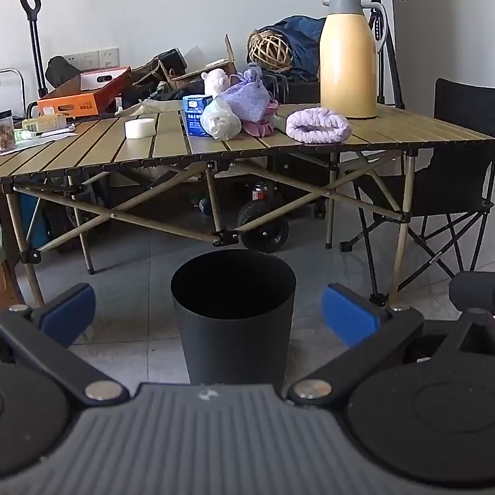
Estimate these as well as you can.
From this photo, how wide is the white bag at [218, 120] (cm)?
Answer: About 7.0cm across.
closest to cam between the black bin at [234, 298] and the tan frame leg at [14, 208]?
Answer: The tan frame leg.
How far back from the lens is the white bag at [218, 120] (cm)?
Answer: Approximately 57.5cm.
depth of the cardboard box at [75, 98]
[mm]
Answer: Roughly 1035mm from the viewpoint.
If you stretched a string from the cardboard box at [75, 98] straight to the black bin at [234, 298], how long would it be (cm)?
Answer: Close to 77.0cm.
